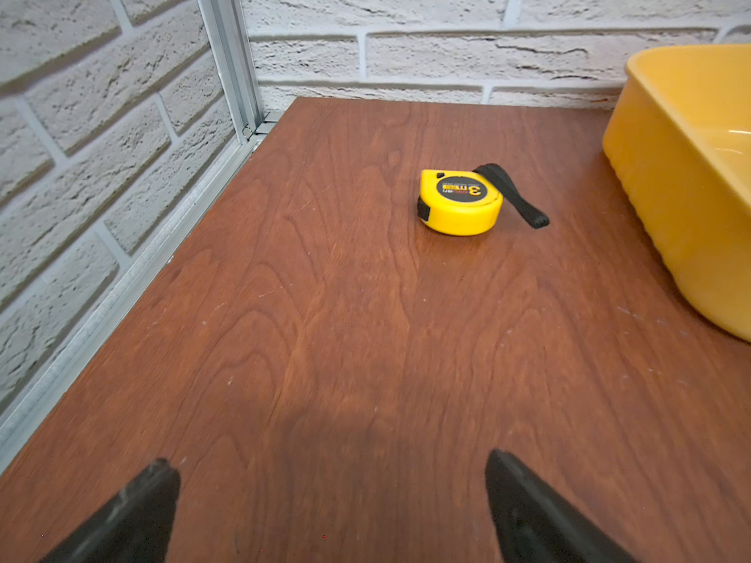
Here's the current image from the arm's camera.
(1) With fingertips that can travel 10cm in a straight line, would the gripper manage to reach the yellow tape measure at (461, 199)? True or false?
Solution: false
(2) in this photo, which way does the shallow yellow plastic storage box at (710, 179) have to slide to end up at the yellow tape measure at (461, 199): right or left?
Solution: left
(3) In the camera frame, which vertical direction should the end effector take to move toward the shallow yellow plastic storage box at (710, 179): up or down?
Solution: up
